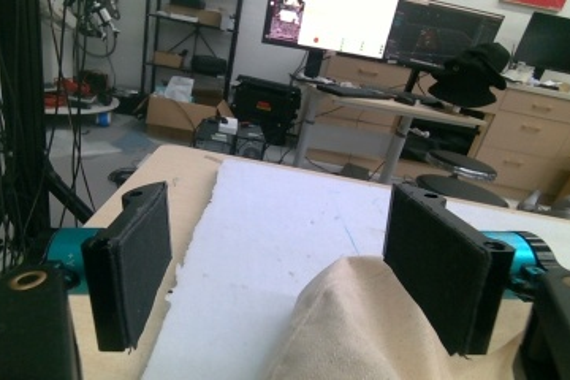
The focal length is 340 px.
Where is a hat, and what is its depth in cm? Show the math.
Pixel: (471, 75)
Edge pixels: (469, 49), (469, 106)
Apparent size = 106 - 49 = 57 px
Actual size ≈ 24.4 cm
Distance = focal length · actual size / apparent size = 340 · 24.4 / 57 = 145.5 cm
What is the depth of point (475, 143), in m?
2.540
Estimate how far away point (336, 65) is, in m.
2.371
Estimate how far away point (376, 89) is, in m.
1.816
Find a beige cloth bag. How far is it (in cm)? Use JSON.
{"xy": [360, 336], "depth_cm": 13.1}
